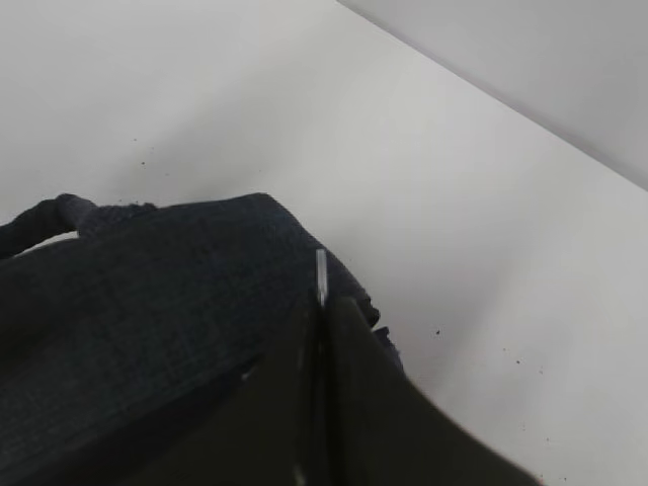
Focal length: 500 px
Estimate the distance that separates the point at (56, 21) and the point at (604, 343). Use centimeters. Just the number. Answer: 49.7
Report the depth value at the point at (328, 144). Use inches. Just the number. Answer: 15.1
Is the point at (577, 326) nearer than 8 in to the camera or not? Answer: No.
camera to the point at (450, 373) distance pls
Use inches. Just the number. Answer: 12.0
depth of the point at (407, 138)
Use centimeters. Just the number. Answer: 38.8
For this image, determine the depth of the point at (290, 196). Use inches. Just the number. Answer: 14.3
